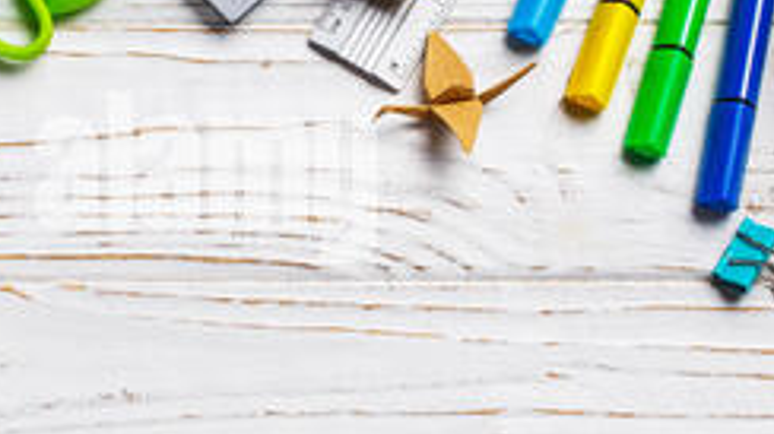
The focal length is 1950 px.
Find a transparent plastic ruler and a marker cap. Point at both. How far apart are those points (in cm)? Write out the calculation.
Transparent plastic ruler: pixel (404, 20), depth ~ 58.9 cm
Marker cap: pixel (724, 156), depth ~ 57.6 cm
Offset across the image ~ 10.2 cm
Depth offset = 58.9 - 57.6 = 1.3 cm
Total distance = sqrt(offset across the image**2 + depth offset**2) = sqrt(10.2**2 + 1.3**2) = 10.3 cm
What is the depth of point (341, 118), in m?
0.59
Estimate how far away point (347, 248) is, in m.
0.58
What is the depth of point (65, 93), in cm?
58.8
